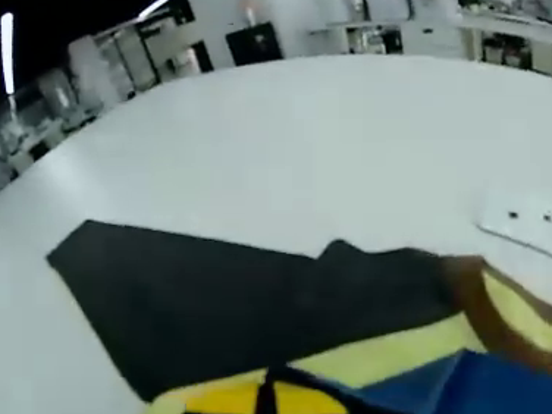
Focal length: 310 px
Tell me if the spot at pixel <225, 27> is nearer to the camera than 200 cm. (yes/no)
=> no
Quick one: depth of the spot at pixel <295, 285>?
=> 19.7 cm
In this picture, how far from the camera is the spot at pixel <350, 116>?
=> 41.6 cm
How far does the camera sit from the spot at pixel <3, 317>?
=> 24.8 cm
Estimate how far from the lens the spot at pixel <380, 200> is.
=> 25.2 cm
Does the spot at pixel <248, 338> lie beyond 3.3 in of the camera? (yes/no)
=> yes
